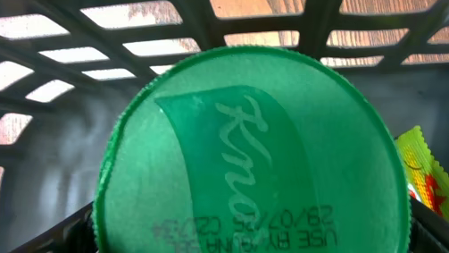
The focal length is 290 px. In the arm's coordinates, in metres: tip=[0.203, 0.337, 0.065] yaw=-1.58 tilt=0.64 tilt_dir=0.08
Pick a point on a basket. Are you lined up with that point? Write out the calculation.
Basket: pixel (415, 92)
Where the gripper would land if lowered vertically: (254, 195)
Error right in the image ≈ 0.075 m
Error up in the image ≈ 0.043 m
Image right, in the arm's axes = (cos(yaw), sin(yaw)) = (cos(-1.58), sin(-1.58)) = (-0.009, -1.000)
Image up, in the arm's axes = (-sin(yaw), cos(yaw)) = (1.000, -0.009)
Move = error right × image right + error up × image up = 0.075 × (-0.009, -1.000) + 0.043 × (1.000, -0.009) = (0.042, -0.075) m
Goal = tip + move = (0.203, 0.337) + (0.042, -0.075) = (0.245, 0.262) m
Length of the move = √(0.042² + (-0.075)²) = 0.086 m
Lined up (within 0.02 m)? 0.086 ≥ 0.02, so no
